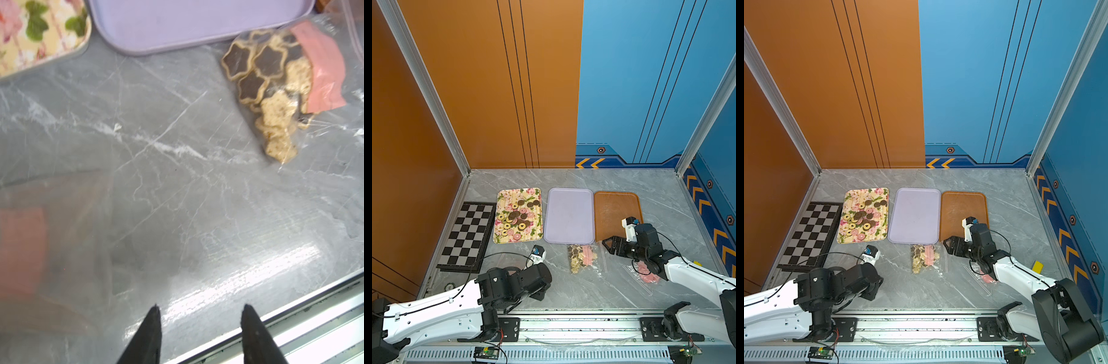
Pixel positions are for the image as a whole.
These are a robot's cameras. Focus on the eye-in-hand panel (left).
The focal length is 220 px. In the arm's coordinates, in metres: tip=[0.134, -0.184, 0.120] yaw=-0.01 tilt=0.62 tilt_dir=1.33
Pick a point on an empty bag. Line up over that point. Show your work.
Empty bag: pixel (11, 254)
Where the gripper would land: (184, 269)
Error right in the image ≈ -0.138 m
Error up in the image ≈ 0.015 m
Image right, in the arm's axes = (cos(yaw), sin(yaw)) = (cos(-0.01), sin(-0.01)) = (1.000, -0.010)
Image up, in the arm's axes = (-sin(yaw), cos(yaw)) = (0.010, 1.000)
Move = error right · image right + error up · image up = -0.138 · (1.000, -0.010) + 0.015 · (0.010, 1.000) = (-0.138, 0.016) m
Goal = tip + move = (0.134, -0.184) + (-0.138, 0.016) = (-0.004, -0.168) m
Length of the move = √((-0.138)² + 0.016²) = 0.139 m
Lined up before moving (within 0.02 m)? 0.139 ≥ 0.02, so no
